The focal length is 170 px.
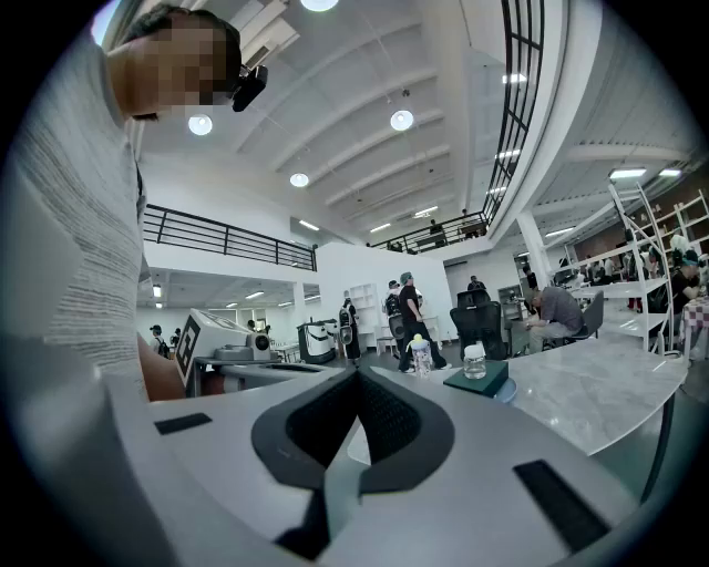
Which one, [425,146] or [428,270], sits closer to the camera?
[428,270]

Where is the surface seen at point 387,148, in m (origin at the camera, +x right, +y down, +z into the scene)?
(0.972, -4.558, 4.649)

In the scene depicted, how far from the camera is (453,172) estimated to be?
5.378 meters

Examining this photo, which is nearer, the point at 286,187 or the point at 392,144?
the point at 392,144

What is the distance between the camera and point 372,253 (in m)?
4.782

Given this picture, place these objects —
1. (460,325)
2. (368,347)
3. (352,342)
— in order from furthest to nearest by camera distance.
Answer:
1. (368,347)
2. (352,342)
3. (460,325)

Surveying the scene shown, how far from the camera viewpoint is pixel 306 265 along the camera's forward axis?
17.895ft

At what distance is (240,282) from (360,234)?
20.600ft

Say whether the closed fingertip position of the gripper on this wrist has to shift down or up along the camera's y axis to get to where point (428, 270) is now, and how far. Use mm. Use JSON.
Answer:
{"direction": "up", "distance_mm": 415}

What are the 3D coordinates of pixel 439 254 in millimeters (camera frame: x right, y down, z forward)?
(2650, -1008, 5104)

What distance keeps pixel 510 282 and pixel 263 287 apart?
26.130 ft

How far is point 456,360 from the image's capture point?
8.486 ft

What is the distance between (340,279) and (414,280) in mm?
2202

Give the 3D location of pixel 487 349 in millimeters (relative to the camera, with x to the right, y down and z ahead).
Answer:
(1311, 651, 1378)

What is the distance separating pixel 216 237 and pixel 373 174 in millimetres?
5572

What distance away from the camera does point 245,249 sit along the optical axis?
3815 millimetres

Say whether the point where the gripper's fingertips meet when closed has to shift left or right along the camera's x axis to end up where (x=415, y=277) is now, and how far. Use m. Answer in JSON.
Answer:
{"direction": "right", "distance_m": 1.498}

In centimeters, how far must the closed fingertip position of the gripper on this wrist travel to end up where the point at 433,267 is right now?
438.1

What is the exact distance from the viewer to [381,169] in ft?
18.029

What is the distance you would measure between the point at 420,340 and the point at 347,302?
3.656 m

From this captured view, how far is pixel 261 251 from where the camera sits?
13.790ft

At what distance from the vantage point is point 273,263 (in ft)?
14.315

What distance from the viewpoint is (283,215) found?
500.1cm

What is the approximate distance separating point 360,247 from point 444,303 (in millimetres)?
2843

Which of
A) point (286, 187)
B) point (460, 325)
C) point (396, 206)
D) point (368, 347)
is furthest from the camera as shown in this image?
point (396, 206)

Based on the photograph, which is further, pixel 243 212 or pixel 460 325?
pixel 243 212

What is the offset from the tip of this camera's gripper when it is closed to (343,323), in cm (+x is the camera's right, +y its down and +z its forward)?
(-32.6, 86.9, 377.3)
